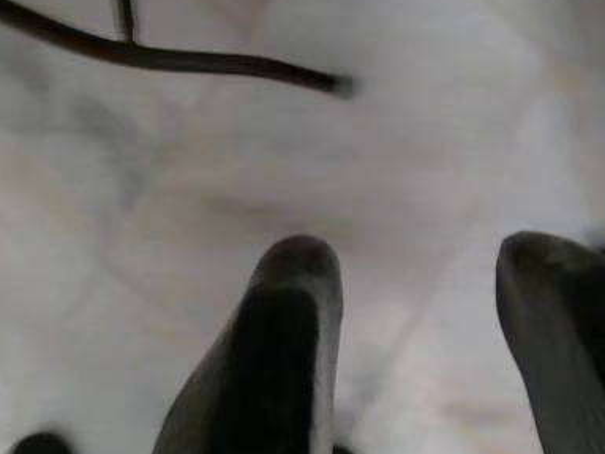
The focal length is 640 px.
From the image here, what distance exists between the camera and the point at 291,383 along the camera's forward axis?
0.06 m

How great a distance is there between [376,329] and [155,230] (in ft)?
0.86

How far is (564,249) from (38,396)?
69.7 cm

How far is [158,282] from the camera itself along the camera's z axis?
69.6 centimetres

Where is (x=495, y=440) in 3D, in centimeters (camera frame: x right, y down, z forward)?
(19.3, 21.4, 62.9)

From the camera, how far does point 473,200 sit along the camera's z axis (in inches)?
26.97

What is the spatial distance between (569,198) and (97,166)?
53.2 centimetres

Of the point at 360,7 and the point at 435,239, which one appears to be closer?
the point at 435,239

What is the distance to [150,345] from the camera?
26.89 inches

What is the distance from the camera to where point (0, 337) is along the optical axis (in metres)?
0.70

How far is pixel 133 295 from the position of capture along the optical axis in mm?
696

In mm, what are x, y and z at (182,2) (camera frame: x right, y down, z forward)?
(-152, -286, 819)

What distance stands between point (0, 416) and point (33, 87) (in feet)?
1.26

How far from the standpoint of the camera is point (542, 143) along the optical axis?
2.314 ft

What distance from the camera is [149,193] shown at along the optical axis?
722 mm

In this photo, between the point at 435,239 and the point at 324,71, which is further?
the point at 324,71

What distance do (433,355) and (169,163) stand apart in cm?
35.8

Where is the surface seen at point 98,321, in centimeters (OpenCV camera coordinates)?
(-21.5, 10.1, 69.5)

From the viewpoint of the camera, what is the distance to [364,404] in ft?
2.13

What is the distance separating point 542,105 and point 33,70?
620mm
